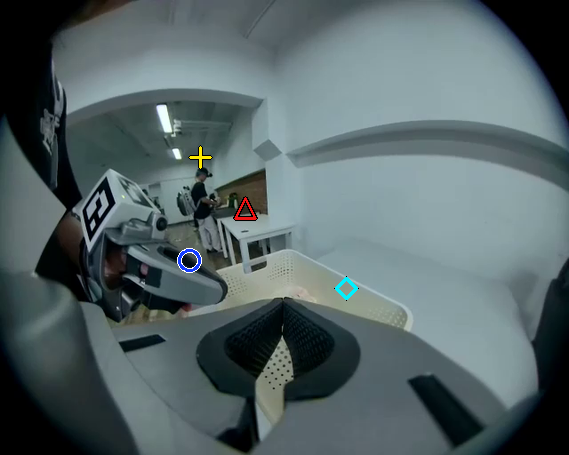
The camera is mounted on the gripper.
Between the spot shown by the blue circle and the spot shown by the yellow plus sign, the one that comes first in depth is the spot shown by the blue circle.
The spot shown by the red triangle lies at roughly 106.3 in from the camera.
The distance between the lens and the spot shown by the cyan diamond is 10.4 in.
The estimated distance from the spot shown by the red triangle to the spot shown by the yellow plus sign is 144.5 in.
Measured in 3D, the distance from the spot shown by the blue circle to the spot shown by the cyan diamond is 11.6 in.
